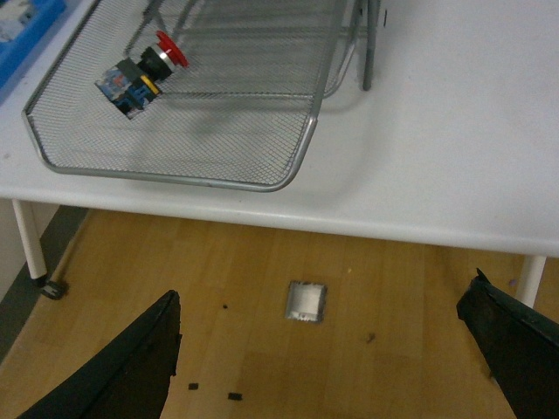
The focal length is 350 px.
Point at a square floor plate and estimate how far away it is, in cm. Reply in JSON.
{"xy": [307, 301], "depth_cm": 107.5}
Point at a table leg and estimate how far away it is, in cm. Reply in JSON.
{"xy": [29, 240], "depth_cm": 117.0}
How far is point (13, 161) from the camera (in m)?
0.456
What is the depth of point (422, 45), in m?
0.425
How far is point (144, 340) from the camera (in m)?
0.077
